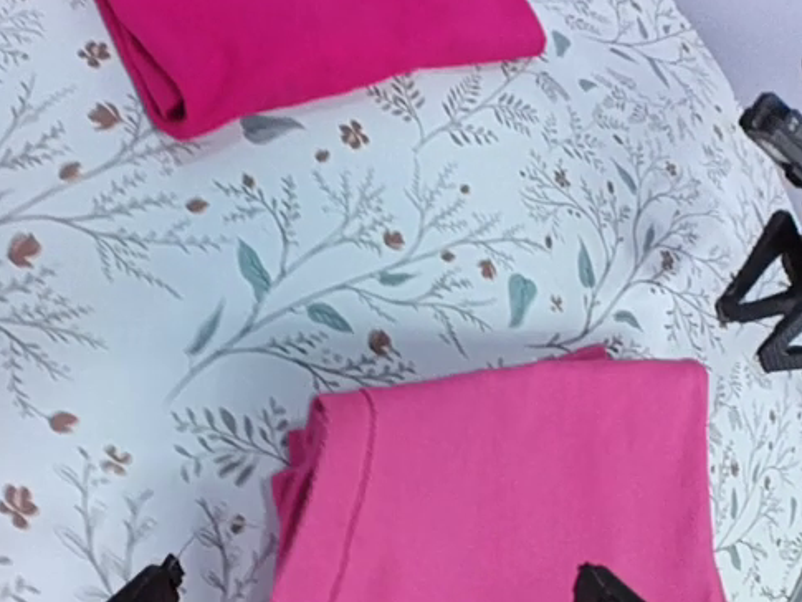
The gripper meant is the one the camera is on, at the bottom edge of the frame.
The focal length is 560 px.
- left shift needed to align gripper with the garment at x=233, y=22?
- yep
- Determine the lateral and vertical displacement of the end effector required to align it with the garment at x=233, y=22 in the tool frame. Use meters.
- left: 0.067 m; up: 0.109 m
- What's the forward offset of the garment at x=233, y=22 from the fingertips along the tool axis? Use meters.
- 0.212 m
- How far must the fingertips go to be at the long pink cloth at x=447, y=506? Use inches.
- 4.6 in
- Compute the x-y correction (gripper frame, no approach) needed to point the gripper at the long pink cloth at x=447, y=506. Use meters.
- right: 0.027 m; down: 0.067 m
